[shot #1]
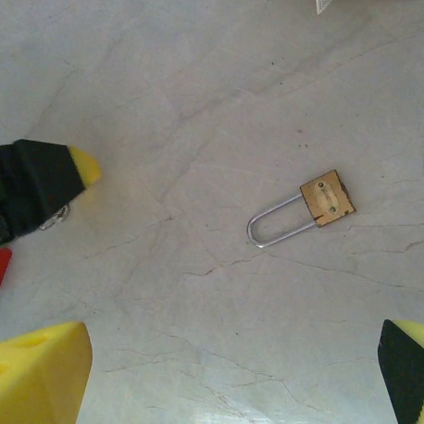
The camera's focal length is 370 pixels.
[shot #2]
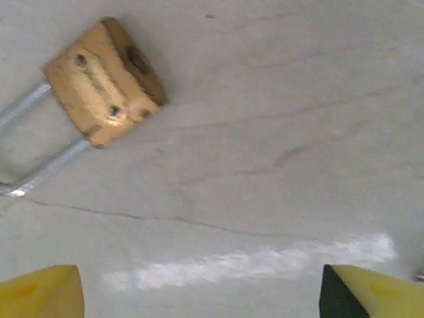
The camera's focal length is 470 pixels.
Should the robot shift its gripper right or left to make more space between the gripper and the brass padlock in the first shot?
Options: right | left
left
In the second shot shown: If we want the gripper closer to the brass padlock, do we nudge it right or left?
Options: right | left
left
